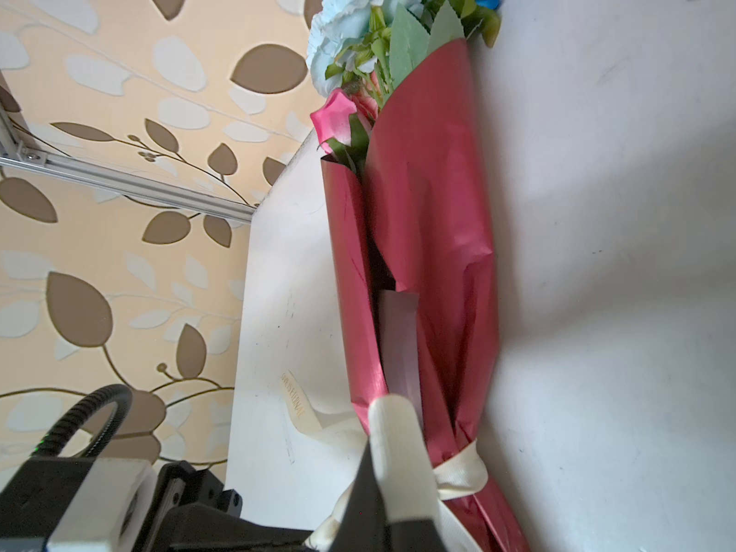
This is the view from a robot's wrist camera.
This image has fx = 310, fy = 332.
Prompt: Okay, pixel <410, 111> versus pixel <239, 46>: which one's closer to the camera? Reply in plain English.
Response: Looks like pixel <410, 111>.

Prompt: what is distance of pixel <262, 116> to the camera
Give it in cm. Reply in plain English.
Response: I'd say 51.9 cm.

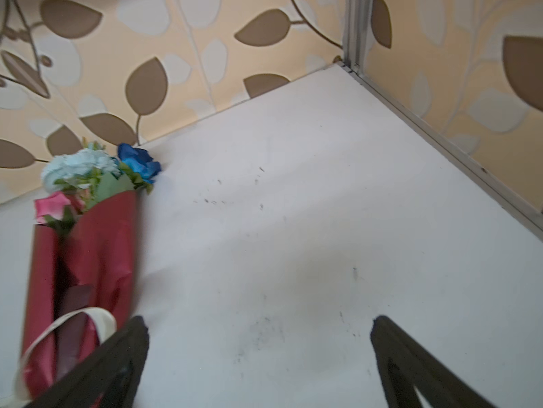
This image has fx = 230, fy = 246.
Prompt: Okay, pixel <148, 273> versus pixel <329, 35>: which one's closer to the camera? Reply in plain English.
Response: Looks like pixel <148, 273>.

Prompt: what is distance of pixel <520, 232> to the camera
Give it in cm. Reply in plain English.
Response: I'd say 23.5 cm.

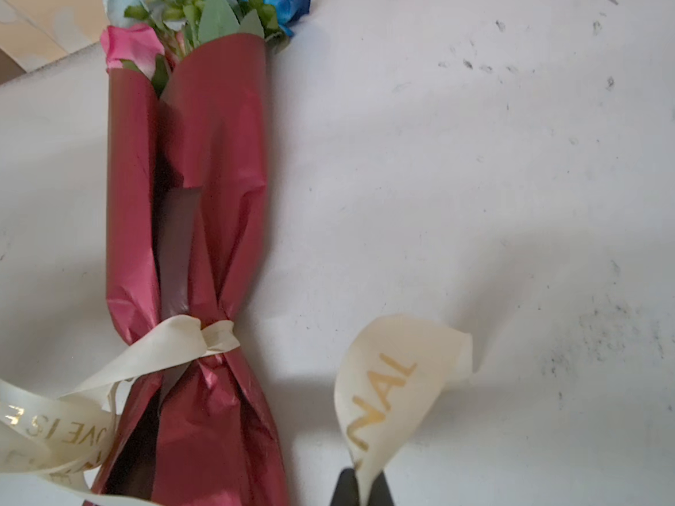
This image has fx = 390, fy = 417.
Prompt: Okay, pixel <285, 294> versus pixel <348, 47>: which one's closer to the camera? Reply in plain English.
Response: Looks like pixel <285, 294>.

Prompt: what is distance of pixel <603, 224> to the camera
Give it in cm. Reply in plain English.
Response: I'd say 19.8 cm.

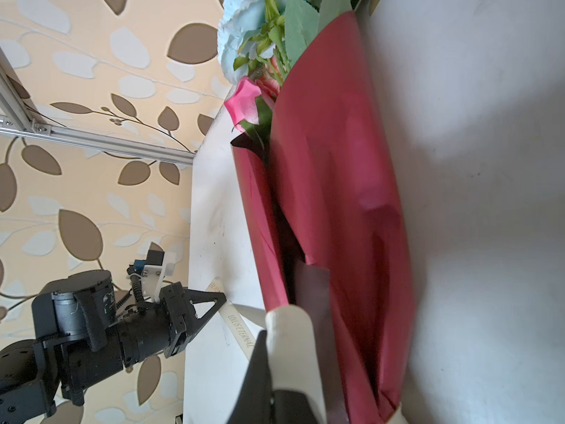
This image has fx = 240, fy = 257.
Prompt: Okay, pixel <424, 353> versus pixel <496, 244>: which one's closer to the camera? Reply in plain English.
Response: Looks like pixel <496, 244>.

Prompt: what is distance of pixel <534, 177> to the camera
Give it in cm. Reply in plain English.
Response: I'd say 10.3 cm.

